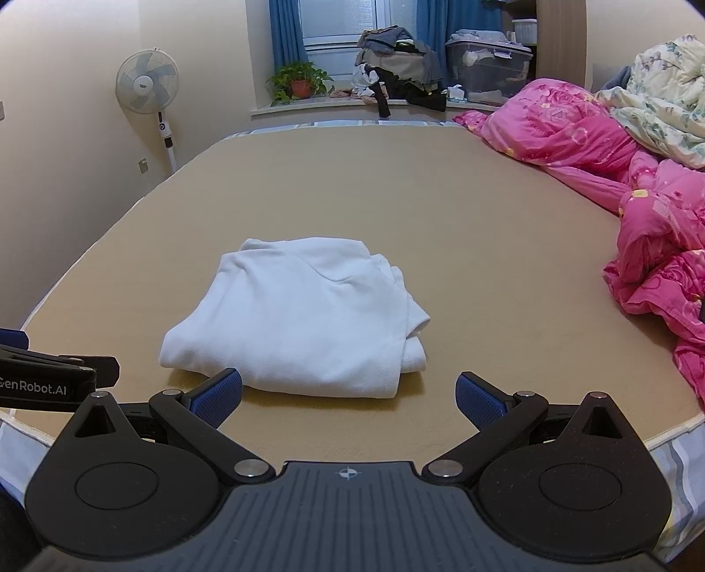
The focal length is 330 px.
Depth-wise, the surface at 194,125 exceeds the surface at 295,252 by 140 cm.
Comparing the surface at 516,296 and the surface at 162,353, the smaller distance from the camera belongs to the surface at 162,353.
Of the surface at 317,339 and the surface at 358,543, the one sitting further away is the surface at 317,339.
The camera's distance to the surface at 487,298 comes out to 45 cm.
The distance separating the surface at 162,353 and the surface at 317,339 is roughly 18 cm.
